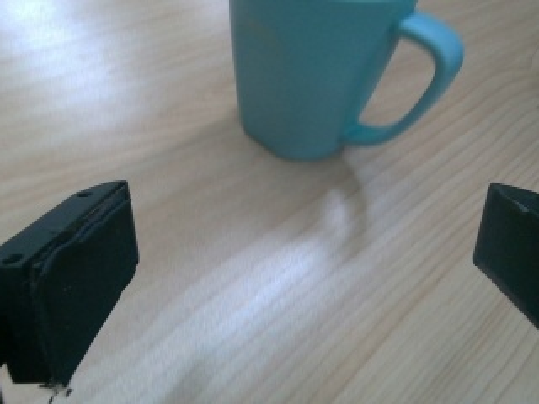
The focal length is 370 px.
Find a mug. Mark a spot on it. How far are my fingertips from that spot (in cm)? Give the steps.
Where the fingertips would meet: pixel (315, 208), depth ≈ 11.2 cm
Mug: pixel (322, 76), depth ≈ 16.6 cm
Ahead = object depth - fingertip depth = 16.6 - 11.2 = 5.4 cm
Right of the fingertips ≈ 0.8 cm
Down from the fingertips ≈ -5.9 cm
Distance = √(ahead² + right² + down²) = √(5.4² + 0.8² + (-5.9)²) = 8.0 cm
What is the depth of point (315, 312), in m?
0.168
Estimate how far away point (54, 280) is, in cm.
6.3
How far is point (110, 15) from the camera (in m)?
0.281
